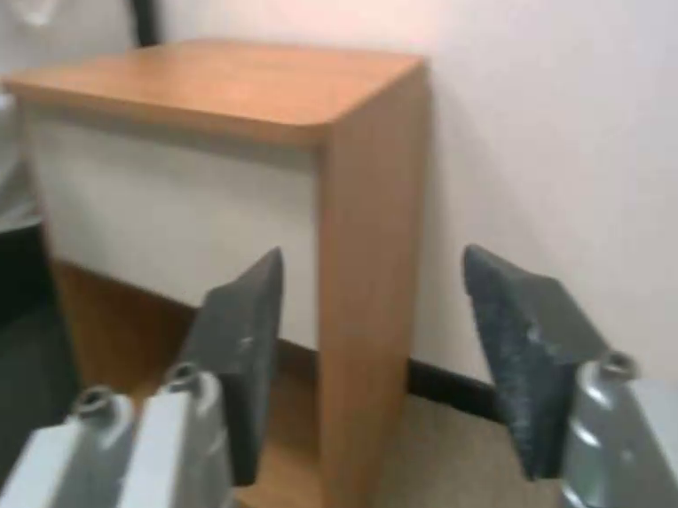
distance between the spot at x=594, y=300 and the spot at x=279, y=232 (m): 0.49
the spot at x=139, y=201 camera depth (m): 0.45
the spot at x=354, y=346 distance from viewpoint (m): 0.47
